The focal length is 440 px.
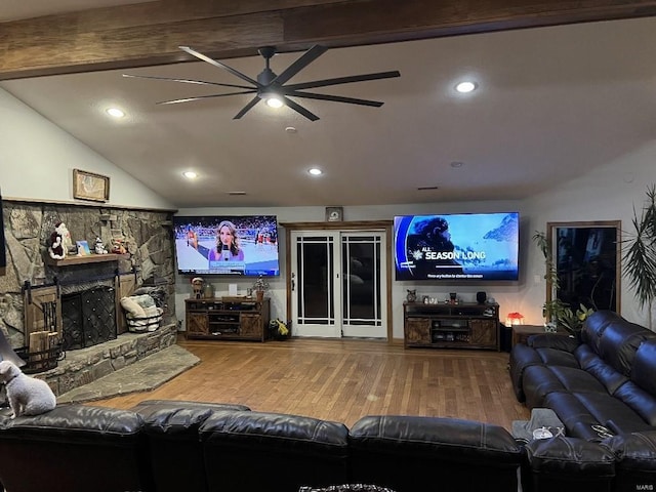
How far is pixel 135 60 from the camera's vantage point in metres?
3.19

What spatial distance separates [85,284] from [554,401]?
5442 mm

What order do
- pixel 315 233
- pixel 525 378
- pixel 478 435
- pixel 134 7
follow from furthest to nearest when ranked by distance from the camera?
pixel 315 233 > pixel 525 378 > pixel 134 7 > pixel 478 435

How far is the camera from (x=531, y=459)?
5.45ft

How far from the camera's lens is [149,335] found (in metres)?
6.35

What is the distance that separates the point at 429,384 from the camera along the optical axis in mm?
5094

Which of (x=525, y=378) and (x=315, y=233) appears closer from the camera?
(x=525, y=378)

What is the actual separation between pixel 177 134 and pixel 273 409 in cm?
326

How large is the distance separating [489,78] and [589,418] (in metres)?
2.74

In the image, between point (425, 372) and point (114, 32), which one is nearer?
point (114, 32)

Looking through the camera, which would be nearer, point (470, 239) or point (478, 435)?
point (478, 435)

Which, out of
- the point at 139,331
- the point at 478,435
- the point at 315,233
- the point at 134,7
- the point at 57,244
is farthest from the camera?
the point at 315,233

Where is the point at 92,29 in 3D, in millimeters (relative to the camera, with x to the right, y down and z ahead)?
(-1748, -1611, 3234)

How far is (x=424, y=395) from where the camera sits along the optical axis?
477 centimetres

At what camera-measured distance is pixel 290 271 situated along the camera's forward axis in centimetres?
760

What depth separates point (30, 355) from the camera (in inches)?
176

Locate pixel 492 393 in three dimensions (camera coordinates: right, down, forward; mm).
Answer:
(1811, 1620, 4793)

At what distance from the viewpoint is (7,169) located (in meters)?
4.49

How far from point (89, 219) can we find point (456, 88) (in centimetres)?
482

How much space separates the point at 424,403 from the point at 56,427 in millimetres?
3504

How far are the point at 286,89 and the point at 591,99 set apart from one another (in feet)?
9.64

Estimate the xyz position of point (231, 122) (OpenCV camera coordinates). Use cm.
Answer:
(-105, -133, 470)

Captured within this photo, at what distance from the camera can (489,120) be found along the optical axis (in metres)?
4.32
